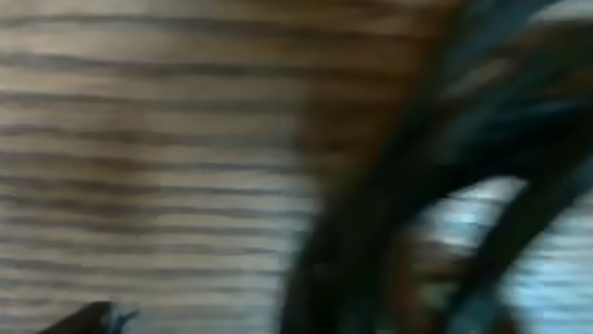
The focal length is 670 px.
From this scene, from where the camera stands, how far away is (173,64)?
10.8 cm

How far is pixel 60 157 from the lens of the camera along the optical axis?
116mm

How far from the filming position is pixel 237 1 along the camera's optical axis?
0.102 meters

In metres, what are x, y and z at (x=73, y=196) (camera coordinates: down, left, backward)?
(0.005, 0.036, -0.118)

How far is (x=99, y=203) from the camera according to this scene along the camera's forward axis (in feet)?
0.388

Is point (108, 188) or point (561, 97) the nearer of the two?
point (561, 97)

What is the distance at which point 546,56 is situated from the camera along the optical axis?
9.2 centimetres

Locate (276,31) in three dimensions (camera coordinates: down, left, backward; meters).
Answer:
(-0.021, 0.003, -0.103)

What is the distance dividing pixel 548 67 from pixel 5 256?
3.75 inches

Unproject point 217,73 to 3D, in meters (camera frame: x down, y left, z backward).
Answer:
(-0.015, 0.012, -0.107)

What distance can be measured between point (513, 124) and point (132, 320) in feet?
0.248

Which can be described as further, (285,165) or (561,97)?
(285,165)

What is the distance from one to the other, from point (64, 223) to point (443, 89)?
0.067 meters

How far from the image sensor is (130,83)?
110 mm

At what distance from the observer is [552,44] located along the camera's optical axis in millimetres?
94

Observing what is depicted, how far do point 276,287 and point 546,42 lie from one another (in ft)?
0.202

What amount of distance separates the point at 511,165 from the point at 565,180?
0.043 ft

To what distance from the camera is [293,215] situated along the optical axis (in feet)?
0.375

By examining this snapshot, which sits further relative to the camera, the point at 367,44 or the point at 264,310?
the point at 264,310

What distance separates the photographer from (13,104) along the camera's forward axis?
114 millimetres
